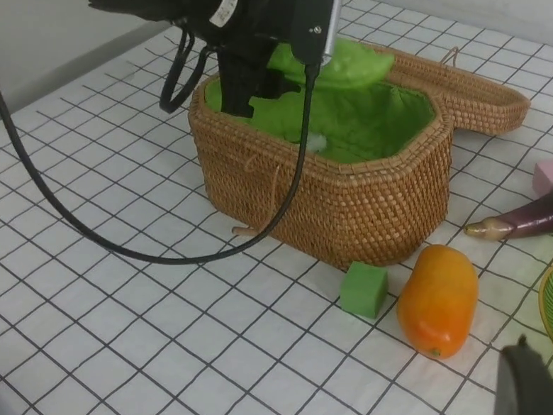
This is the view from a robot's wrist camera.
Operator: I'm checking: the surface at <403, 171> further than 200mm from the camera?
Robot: Yep.
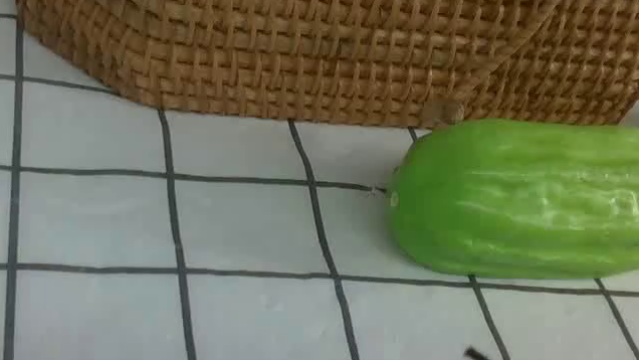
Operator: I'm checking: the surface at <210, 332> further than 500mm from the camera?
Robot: Nope.
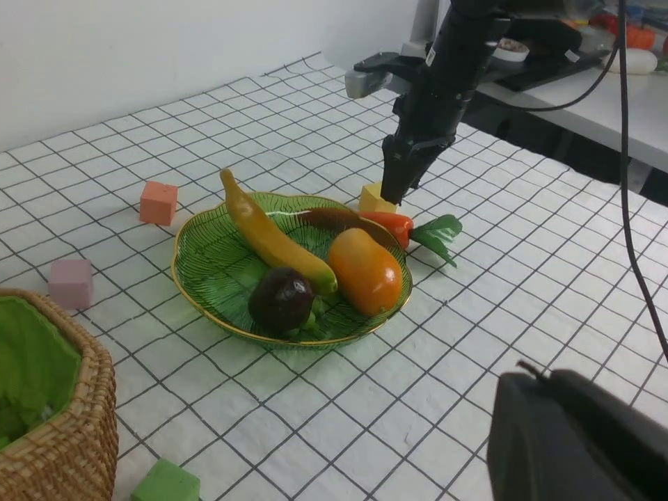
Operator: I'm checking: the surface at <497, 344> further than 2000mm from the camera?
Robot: Nope.
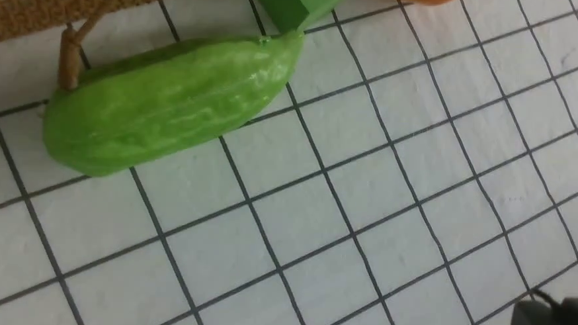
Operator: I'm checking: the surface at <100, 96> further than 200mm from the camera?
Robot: Yep.
